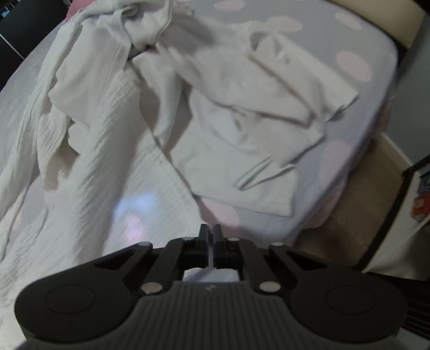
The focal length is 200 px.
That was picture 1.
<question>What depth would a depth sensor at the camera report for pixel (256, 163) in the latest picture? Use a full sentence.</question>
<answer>In camera coordinates, pixel (256, 163) in the latest picture has a depth of 0.20 metres.</answer>
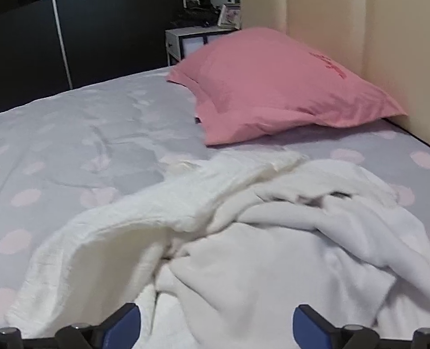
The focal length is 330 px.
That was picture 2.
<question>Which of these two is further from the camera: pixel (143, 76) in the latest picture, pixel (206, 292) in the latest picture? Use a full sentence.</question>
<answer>Comparing how far pixel (143, 76) in the latest picture and pixel (206, 292) in the latest picture are from the camera, the farther is pixel (143, 76) in the latest picture.</answer>
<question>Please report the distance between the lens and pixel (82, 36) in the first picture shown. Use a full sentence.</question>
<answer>Measured from the camera, pixel (82, 36) in the first picture shown is 0.17 metres away.</answer>
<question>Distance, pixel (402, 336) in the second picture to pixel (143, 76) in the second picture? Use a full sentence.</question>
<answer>The direct distance between pixel (402, 336) in the second picture and pixel (143, 76) in the second picture works out to 1.40 metres.</answer>
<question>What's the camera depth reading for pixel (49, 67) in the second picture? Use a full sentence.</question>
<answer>Along the camera's viewing axis, pixel (49, 67) in the second picture is 2.07 metres out.</answer>
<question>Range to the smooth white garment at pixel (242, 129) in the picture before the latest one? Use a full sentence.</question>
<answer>The smooth white garment at pixel (242, 129) in the picture before the latest one is at a depth of 0.21 metres.</answer>
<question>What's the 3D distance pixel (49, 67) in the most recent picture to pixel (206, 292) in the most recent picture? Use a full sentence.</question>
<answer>Between pixel (49, 67) in the most recent picture and pixel (206, 292) in the most recent picture, the distance is 2.32 metres.</answer>
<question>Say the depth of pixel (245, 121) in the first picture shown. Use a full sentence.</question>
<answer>Pixel (245, 121) in the first picture shown appears at a camera distance of 0.21 metres.</answer>
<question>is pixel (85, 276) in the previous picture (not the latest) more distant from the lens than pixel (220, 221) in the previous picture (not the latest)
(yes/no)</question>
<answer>no</answer>
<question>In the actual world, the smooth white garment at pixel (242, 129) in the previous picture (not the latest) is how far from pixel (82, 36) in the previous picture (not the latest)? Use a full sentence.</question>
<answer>The 3D distance between the smooth white garment at pixel (242, 129) in the previous picture (not the latest) and pixel (82, 36) in the previous picture (not the latest) comes to 0.25 metres.</answer>
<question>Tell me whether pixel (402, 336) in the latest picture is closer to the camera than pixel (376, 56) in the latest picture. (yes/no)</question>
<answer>yes</answer>
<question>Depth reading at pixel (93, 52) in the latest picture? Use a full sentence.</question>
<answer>The range from the camera to pixel (93, 52) in the latest picture is 2.12 metres.</answer>
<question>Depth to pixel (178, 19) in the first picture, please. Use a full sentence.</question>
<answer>The scene depth at pixel (178, 19) in the first picture is 0.19 metres.</answer>
